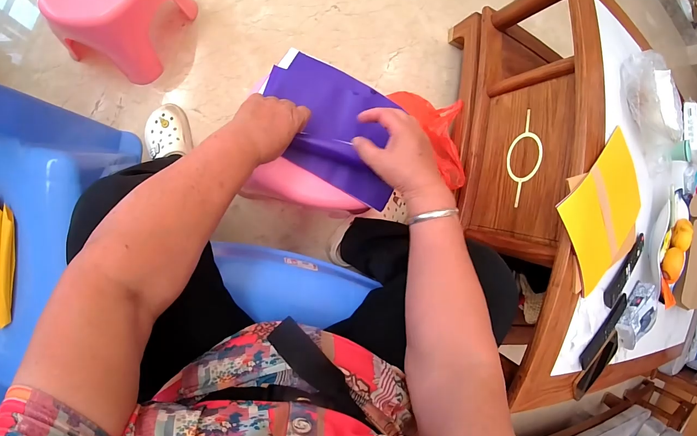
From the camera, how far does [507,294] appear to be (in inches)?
18.87

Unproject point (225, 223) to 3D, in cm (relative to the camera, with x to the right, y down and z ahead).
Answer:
(-30.8, 1.5, 80.9)

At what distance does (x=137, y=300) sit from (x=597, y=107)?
676 mm

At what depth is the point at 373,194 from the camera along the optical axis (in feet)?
1.874

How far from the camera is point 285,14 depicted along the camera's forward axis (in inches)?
31.12

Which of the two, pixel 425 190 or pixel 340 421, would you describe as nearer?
pixel 340 421

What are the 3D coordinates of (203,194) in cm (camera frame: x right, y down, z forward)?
(-13.8, -2.2, 30.0)

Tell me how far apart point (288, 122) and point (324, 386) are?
31.7 cm

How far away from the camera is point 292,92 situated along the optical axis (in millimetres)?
526

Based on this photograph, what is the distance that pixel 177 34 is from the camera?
2.448 feet

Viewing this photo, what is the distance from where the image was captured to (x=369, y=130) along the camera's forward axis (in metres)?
0.552

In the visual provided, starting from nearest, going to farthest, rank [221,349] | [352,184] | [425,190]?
[221,349], [425,190], [352,184]

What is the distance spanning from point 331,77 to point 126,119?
616mm

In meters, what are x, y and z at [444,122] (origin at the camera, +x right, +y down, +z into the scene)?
(0.241, -0.233, 0.789)

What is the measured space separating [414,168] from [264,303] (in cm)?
27.9

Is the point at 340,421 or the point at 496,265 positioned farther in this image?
the point at 496,265

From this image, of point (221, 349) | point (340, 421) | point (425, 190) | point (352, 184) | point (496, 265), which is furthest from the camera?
point (352, 184)

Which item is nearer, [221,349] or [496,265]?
[221,349]

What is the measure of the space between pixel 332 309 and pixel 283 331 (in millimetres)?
217

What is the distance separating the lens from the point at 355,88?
0.546m

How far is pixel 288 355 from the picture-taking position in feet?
0.956

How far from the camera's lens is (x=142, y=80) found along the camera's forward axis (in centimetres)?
71.4

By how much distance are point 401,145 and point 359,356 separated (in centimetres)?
25.9
